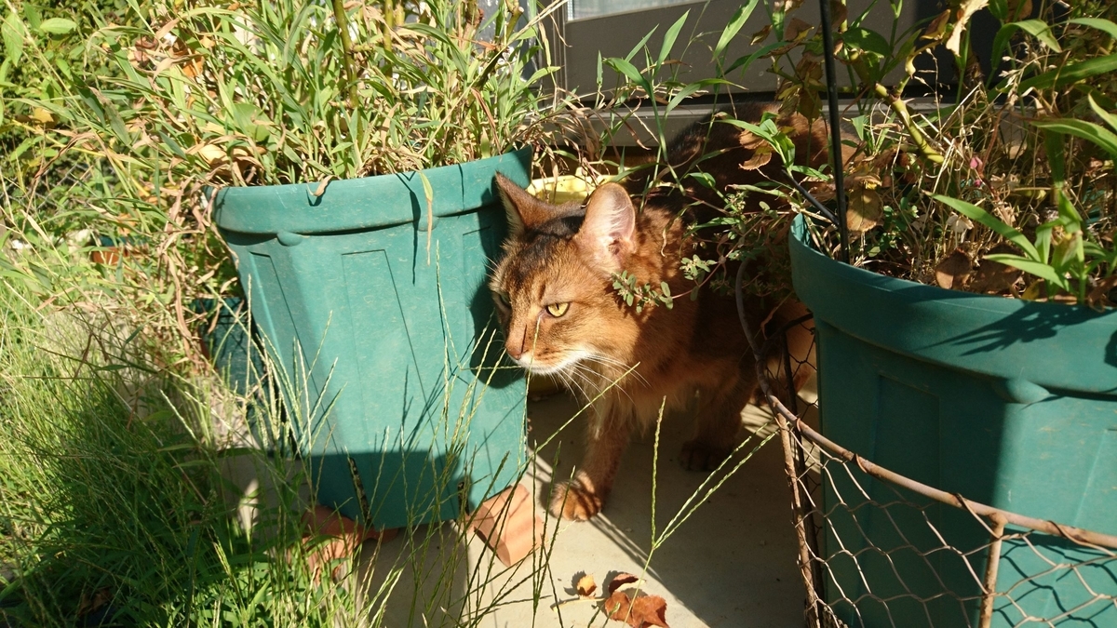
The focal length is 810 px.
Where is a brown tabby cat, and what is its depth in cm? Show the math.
Pixel: (613, 329)
Edge pixels: (570, 517), (693, 126)
Size in pixels = √((693 − 570)² + (517 − 126)²) = 410 px
Actual size ≈ 36.9 cm
Depth = focal length × actual size ÷ size in pixels = 810 × 36.9 ÷ 410 = 72.9 cm
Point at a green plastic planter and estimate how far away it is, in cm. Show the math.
Pixel: (385, 333)
Edge pixels: (342, 182), (439, 517)
Size in pixels = √((439 − 342)² + (517 − 182)²) = 349 px
Actual size ≈ 27.7 cm
Depth = focal length × actual size ÷ size in pixels = 810 × 27.7 ÷ 349 = 64.3 cm
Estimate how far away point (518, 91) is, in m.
0.698
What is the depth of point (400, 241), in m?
0.622
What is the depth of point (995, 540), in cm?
42.1
